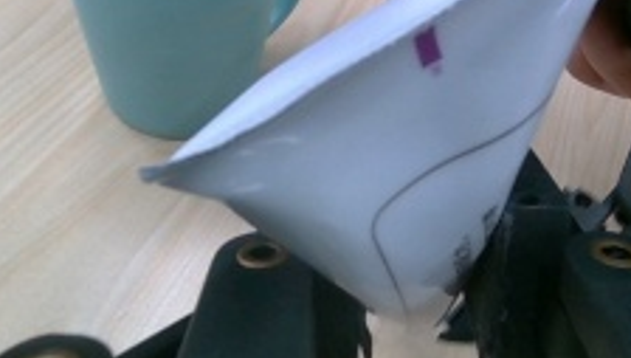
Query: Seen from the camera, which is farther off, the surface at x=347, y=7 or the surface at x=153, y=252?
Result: The surface at x=347, y=7
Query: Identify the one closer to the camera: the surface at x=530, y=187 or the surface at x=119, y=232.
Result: The surface at x=530, y=187
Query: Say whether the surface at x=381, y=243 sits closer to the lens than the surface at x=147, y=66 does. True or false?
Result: True
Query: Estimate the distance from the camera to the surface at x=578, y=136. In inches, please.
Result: 12.8 inches
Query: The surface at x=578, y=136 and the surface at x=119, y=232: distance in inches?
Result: 9.4 inches
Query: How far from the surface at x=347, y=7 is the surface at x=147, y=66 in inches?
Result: 6.2 inches
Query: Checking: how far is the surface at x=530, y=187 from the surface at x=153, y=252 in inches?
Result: 7.6 inches
